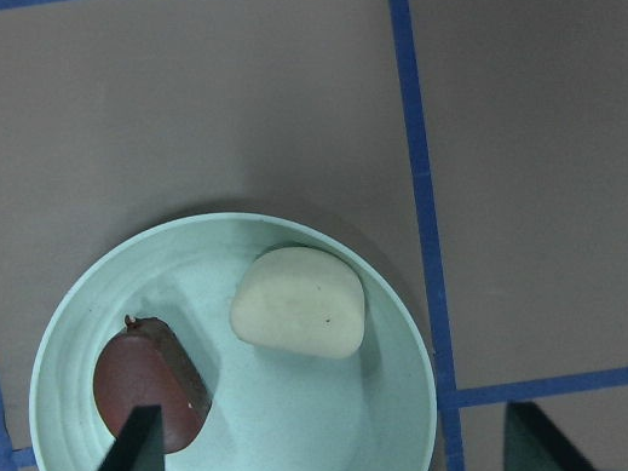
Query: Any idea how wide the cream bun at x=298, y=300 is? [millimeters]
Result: 59 mm
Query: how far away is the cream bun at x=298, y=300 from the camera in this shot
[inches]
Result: 9.9 in
